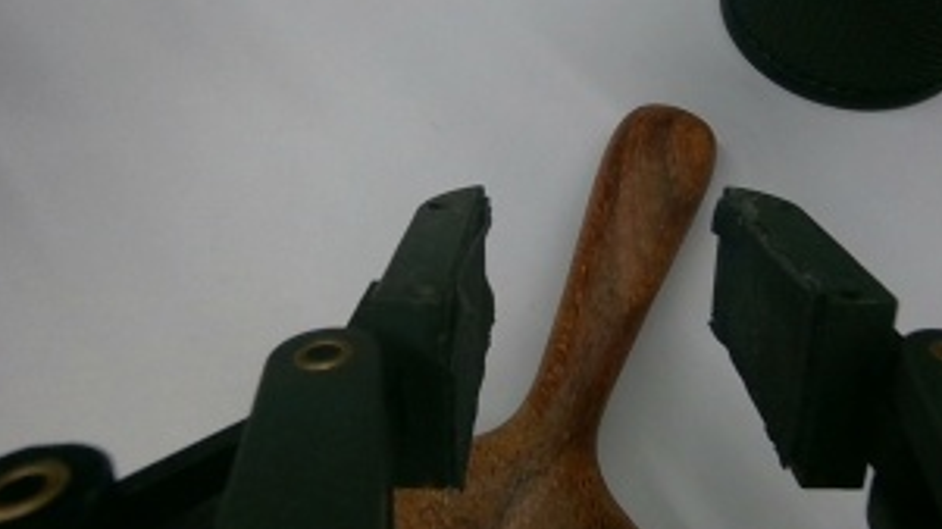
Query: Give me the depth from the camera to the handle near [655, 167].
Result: 7.0 in
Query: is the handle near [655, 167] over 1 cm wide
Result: yes
